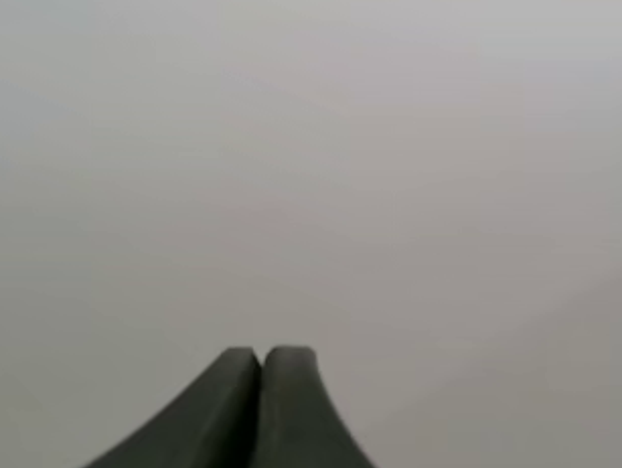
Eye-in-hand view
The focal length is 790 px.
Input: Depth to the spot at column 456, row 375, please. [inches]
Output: approx. 19.1 inches
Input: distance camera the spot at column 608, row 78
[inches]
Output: approx. 18.1 inches
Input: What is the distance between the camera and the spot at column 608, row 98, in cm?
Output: approx. 46.1 centimetres
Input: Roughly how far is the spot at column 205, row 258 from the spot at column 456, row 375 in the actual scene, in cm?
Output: approx. 16.8 centimetres
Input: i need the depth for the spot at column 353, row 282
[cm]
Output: approx. 47.5 centimetres
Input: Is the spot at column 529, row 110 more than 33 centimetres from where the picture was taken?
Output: yes
